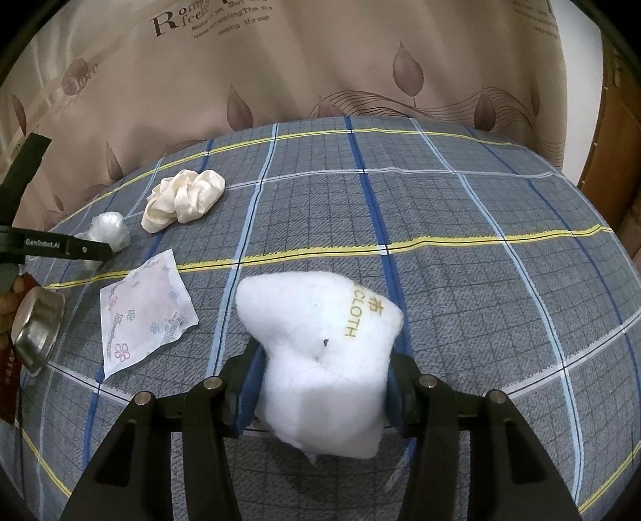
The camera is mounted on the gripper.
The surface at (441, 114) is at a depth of 0.310 m.
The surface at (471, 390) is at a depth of 0.094 m.
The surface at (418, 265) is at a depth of 0.148 m.
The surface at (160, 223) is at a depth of 0.204 m.
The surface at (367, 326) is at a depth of 0.086 m.
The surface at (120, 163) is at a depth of 0.322 m.
